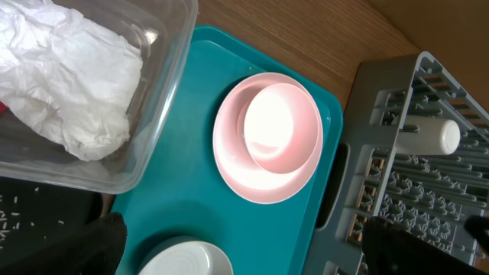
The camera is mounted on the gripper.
(1) Operator here: in the gripper camera, should I jog up or down to aim at the crumpled white napkin @ (72,76)?
Solution: Nudge it up.
(2) What is the depth gap between the gripper fingertips and the crumpled white napkin @ (72,76), along the approach direction only? No need to be exact.
Solution: Approx. 6 inches.
(3) Estimate the left/right move needed to align the gripper with the crumpled white napkin @ (72,76). No need to be exact.
Solution: For the crumpled white napkin @ (72,76): 6 inches left.
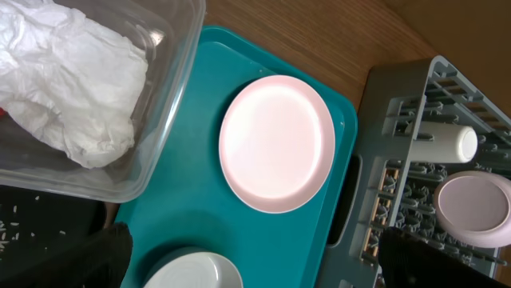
(4) Operator here: in the gripper camera, should I jog up or down to aim at the paper napkin @ (73,89)?
Solution: Nudge it up.
(5) What is the depth gap between the gripper fingertips and the paper napkin @ (73,89), along the approach direction only? No need to be exact.
Solution: Approx. 6 inches.
(6) Estimate the left/right move needed to align the gripper with the paper napkin @ (73,89). No need to be exact.
Solution: For the paper napkin @ (73,89): 6 inches left.
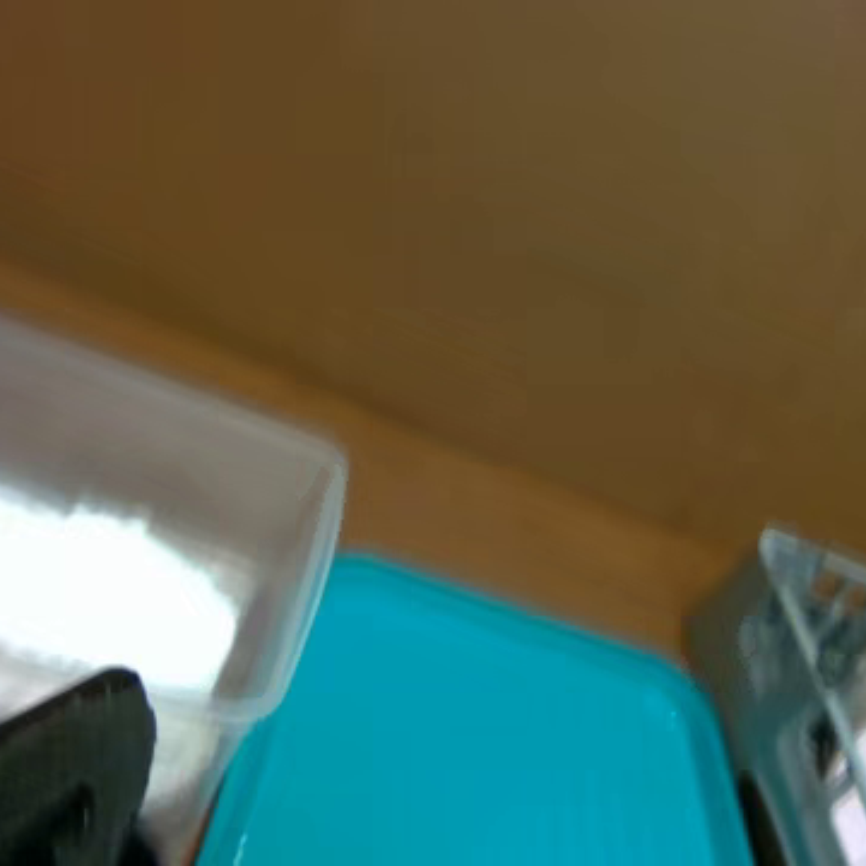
(7) What is the depth gap between the gripper fingertips and the tub @ (121,484), along the approach direction only? No need to be exact.
Solution: Approx. 12 inches.
(8) Estimate the left/right move needed to align the gripper with the tub @ (121,484). No need to be exact.
Solution: For the tub @ (121,484): 9 inches left.
